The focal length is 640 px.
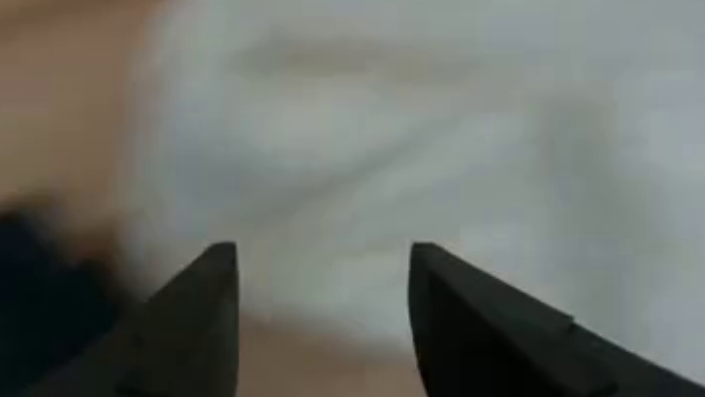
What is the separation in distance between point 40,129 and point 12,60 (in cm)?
2.5

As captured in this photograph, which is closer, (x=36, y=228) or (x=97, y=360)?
(x=97, y=360)

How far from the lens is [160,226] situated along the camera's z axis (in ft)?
0.675

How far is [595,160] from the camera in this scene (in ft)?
0.825

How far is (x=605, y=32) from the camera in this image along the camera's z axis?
258 millimetres

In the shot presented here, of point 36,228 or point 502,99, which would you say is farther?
point 502,99

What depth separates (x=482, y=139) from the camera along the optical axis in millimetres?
240

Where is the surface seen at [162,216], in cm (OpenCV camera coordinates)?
(-6.3, 0.6, 20.6)

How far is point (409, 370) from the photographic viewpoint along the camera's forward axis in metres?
0.224

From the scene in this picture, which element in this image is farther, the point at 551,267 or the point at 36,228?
the point at 551,267

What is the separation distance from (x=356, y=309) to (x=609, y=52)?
5.55 inches

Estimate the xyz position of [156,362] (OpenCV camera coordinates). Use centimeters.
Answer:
(-2.0, 1.6, 6.3)

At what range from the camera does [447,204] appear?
0.234 meters

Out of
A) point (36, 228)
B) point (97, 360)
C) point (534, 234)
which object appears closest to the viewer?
point (97, 360)

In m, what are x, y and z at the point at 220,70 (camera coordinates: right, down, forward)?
(-0.046, -0.044, 0.216)

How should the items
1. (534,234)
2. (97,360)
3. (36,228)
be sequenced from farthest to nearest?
(534,234), (36,228), (97,360)

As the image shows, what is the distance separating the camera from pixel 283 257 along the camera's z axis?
0.216 m

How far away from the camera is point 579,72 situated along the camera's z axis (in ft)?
0.832

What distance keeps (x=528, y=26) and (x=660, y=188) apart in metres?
0.079

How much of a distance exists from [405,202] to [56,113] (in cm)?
12.3

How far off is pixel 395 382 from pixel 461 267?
0.458 ft

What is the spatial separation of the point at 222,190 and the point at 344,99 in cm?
5.4

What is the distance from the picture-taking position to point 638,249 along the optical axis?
25.3cm
